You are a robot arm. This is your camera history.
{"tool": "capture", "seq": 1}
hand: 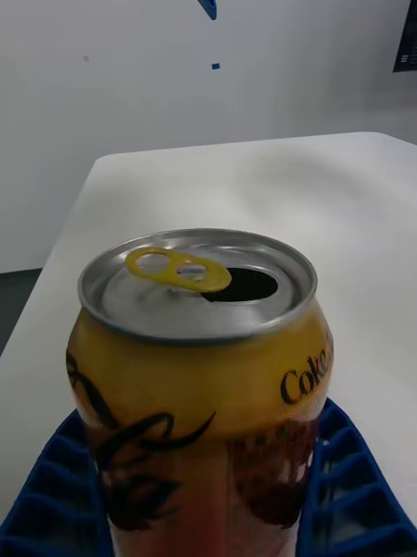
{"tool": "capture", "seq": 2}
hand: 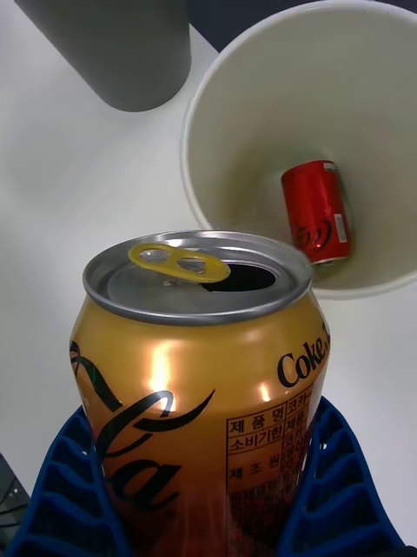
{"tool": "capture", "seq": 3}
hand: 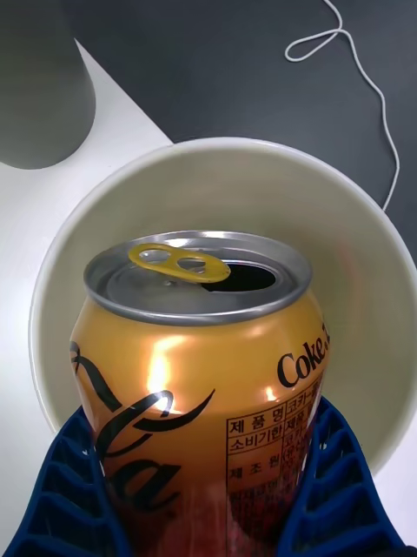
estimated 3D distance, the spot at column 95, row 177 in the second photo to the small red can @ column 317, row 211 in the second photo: 1 foot.
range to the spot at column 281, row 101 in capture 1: 4 feet.
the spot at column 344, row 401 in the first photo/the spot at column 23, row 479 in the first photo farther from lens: The spot at column 344, row 401 in the first photo.
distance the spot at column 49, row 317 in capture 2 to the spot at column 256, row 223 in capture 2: 1 foot.
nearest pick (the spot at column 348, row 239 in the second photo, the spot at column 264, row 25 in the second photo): The spot at column 264, row 25 in the second photo.
